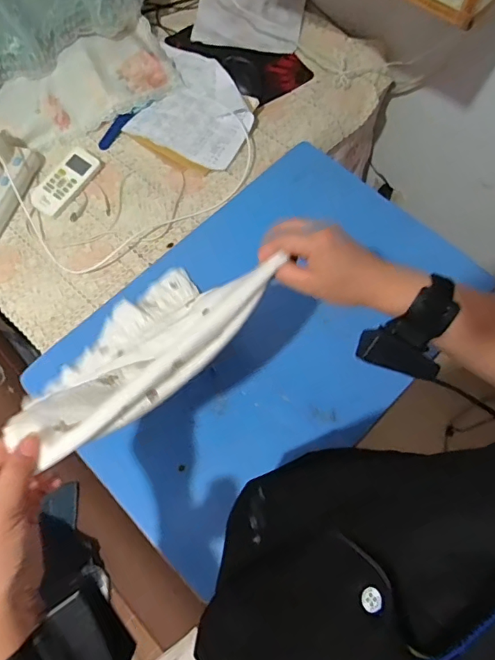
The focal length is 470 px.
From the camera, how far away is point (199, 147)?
0.84 meters

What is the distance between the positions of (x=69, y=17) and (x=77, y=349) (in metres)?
0.60

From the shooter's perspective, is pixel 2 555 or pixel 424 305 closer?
pixel 2 555

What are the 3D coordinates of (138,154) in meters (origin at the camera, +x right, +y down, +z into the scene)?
(-0.195, -0.313, 0.837)

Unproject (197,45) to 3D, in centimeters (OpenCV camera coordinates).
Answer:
(-9.8, -55.5, 91.0)

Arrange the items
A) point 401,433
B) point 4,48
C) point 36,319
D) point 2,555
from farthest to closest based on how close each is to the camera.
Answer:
point 401,433
point 4,48
point 36,319
point 2,555

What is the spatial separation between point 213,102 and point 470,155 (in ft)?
1.79

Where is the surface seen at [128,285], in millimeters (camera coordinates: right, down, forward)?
(-185, -69, 729)

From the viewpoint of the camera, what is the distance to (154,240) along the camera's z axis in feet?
2.54

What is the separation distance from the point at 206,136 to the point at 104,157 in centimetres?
18.6

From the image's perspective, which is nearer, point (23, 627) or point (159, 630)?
point (23, 627)

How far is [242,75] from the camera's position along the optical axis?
887 millimetres

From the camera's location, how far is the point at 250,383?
2.152 feet

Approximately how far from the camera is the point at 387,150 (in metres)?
1.12

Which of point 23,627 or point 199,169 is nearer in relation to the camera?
point 23,627

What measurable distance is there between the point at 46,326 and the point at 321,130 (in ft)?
1.92

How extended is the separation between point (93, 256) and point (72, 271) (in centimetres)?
4.2

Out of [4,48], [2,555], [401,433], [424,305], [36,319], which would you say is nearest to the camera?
[2,555]

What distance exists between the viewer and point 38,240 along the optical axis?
2.534ft

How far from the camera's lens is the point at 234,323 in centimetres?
40.9

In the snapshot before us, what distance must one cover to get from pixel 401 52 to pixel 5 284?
819 millimetres

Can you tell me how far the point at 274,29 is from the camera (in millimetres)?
934

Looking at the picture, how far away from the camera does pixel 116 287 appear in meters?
0.74
